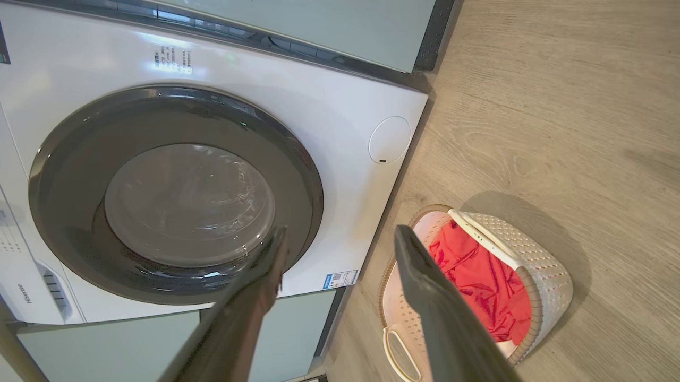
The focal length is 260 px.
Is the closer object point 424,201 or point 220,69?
point 220,69

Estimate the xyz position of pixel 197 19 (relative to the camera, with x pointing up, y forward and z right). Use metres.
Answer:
(0.257, 0.389, -0.211)

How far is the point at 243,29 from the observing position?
414 mm

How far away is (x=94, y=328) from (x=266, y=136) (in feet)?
2.007

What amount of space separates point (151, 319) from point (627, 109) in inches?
37.86

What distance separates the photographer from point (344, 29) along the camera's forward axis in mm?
462

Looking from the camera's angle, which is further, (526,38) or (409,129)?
(409,129)

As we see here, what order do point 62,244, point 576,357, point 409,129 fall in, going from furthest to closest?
point 409,129
point 62,244
point 576,357

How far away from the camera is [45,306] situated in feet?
1.645

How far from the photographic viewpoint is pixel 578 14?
35.7 cm

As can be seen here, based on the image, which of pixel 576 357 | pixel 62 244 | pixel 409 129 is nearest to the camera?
pixel 576 357

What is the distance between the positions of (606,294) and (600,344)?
0.068 metres

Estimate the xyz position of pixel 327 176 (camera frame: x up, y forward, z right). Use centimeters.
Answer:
(2.7, 58.6, -2.2)

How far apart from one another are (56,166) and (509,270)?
688mm

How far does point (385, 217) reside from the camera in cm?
76.1

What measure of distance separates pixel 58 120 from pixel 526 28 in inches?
29.38

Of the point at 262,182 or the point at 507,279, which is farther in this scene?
the point at 262,182

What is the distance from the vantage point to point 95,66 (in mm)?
354

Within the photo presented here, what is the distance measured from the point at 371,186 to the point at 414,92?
236mm

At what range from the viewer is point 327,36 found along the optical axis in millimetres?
458

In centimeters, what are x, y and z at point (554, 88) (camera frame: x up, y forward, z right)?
(15.3, 38.6, 33.2)

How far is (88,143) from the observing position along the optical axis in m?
0.371

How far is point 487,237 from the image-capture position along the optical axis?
1.085 ft
